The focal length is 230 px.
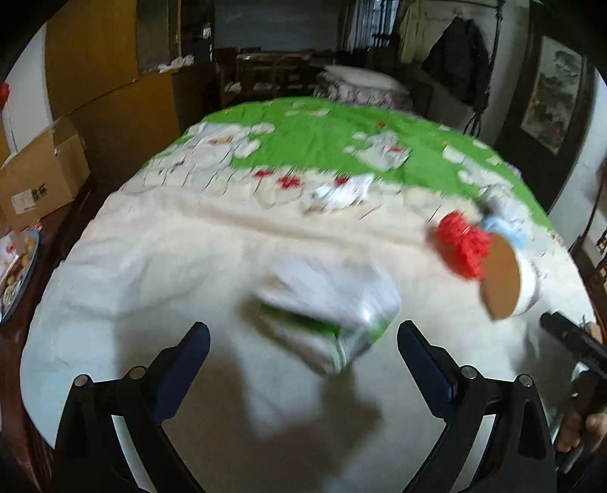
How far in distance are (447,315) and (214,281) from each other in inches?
7.57

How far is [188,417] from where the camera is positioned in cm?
10.7

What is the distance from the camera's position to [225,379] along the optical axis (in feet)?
0.418

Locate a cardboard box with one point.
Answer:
(41,182)

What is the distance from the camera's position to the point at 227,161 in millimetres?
293

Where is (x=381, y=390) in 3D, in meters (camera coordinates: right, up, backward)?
(0.050, -0.087, -0.129)

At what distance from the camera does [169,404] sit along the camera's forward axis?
6.0 cm

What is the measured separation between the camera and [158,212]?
0.217 metres

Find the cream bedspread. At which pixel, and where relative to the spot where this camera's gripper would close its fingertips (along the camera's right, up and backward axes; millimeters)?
(152, 273), offset (-134, 21, -42)

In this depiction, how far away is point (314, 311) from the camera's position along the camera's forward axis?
12.2cm

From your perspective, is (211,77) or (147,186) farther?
(211,77)

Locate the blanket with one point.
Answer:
(322, 132)

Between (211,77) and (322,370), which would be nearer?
(322,370)

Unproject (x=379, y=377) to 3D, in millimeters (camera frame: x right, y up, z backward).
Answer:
(49, -80, -135)

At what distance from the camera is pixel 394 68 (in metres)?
1.721

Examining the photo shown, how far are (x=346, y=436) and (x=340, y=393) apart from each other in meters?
0.030

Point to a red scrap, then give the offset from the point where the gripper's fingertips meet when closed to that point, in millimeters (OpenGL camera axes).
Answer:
(461, 246), offset (144, 45, -51)

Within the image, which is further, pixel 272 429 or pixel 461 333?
pixel 461 333

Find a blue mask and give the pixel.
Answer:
(506, 231)

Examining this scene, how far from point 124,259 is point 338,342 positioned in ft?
0.682

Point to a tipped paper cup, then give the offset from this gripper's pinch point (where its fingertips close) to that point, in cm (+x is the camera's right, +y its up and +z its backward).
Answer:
[504,280], offset (18.6, 1.4, -2.8)

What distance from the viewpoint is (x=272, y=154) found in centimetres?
31.1

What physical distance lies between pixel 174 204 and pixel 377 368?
25.0 cm
